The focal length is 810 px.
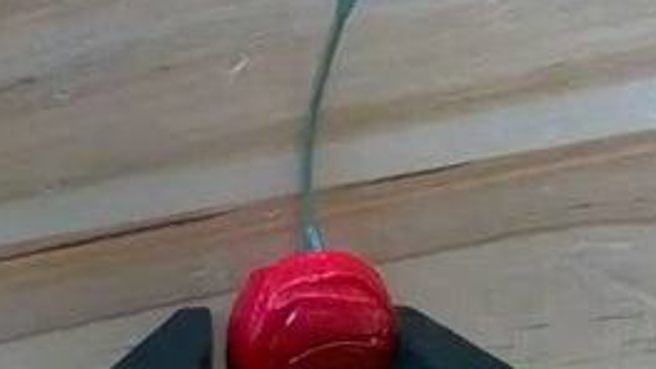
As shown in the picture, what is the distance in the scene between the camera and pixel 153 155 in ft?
0.320

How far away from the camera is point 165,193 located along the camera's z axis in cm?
9.9

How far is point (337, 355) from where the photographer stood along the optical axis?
95mm

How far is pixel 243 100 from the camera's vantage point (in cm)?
9.8

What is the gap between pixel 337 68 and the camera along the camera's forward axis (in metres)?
0.100

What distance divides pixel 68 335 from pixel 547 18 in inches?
2.86

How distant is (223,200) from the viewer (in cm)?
10.1

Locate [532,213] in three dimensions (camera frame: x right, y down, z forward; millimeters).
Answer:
(27, 4, 111)

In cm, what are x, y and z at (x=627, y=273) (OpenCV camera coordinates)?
(4.1, 1.2, 11.6)

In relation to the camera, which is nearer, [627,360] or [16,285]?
[16,285]

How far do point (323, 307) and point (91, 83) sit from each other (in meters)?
0.038

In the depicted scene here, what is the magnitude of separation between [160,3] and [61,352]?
0.047 meters

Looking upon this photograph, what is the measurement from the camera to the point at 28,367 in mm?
102

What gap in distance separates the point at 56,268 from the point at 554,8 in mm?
70

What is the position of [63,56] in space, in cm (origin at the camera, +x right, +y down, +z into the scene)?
(-3.1, -1.5, 9.2)

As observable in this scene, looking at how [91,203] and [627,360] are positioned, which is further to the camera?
[627,360]

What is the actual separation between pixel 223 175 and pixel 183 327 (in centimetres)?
1.9

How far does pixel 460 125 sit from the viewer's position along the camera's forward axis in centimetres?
10.5

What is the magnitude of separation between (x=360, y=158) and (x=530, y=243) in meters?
0.027

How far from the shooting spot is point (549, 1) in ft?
0.338
